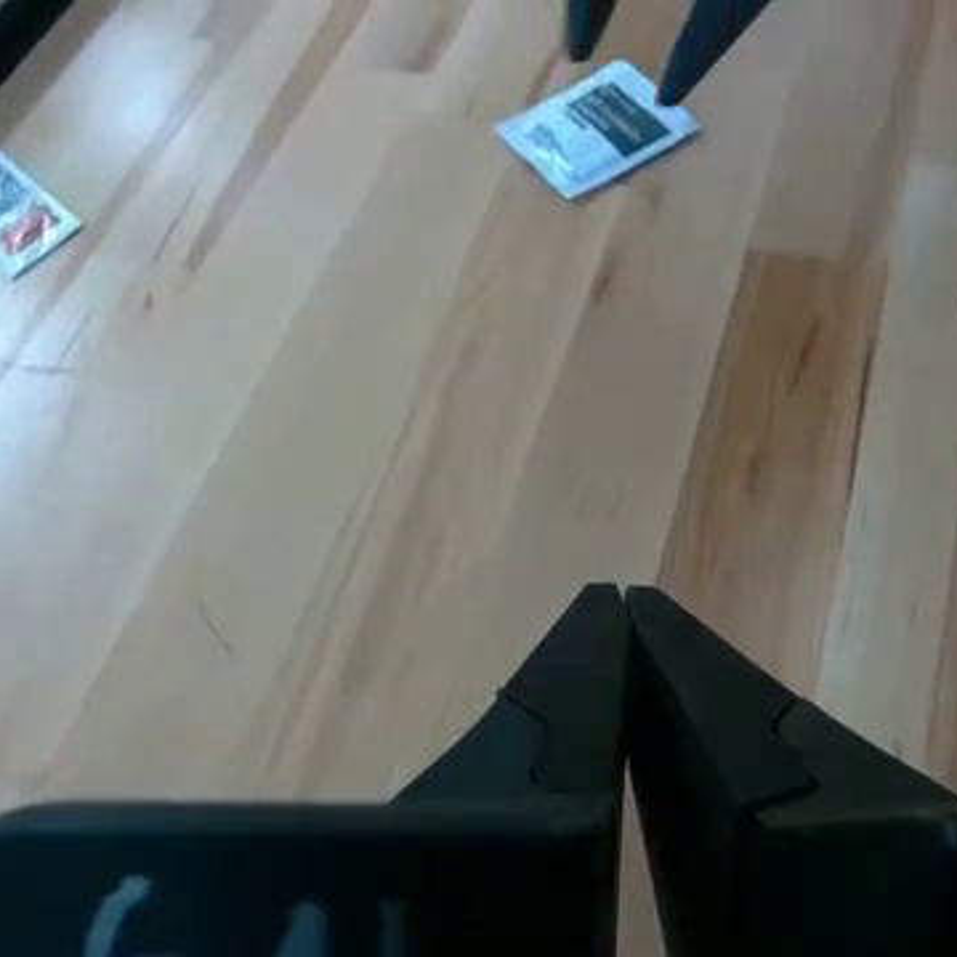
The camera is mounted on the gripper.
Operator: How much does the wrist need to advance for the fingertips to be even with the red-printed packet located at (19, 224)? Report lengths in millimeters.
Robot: About 235 mm.
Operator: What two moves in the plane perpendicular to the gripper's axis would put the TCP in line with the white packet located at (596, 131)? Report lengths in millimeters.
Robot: 5 mm to the right, 70 mm up.
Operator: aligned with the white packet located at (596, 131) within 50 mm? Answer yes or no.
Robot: No.
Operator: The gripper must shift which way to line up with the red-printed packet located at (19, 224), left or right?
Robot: Left.
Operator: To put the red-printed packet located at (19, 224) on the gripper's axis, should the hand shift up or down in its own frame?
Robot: Up.
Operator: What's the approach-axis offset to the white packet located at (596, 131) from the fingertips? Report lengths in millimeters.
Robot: About 234 mm.
